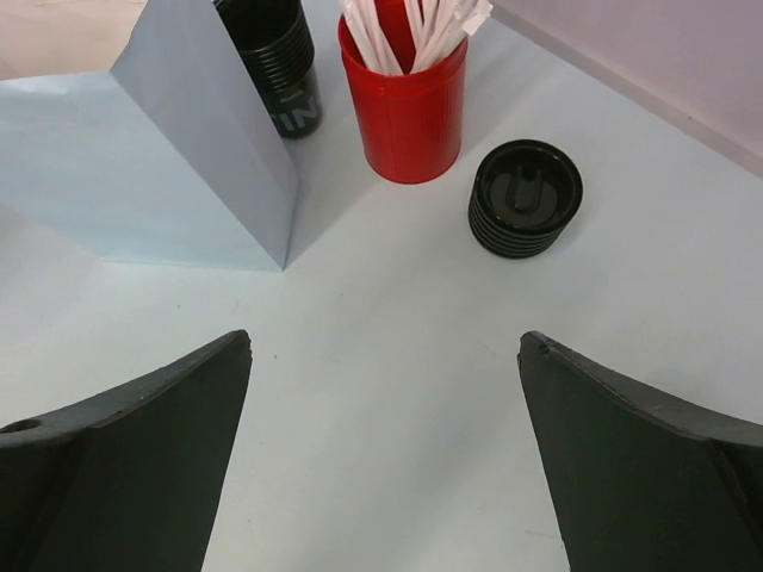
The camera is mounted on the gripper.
Drawing a vertical divider line midway between the lid located at (528, 185) and the black cup located at (292, 106), which side of it is the lid located at (528, 185) on, right or left? Answer in JSON.
Answer: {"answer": "right"}
If the lid located at (528, 185) were exchanged with the black cup located at (292, 106), would the lid located at (528, 185) have to travel rightward in the camera's view? Answer in JSON.
Answer: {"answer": "no"}
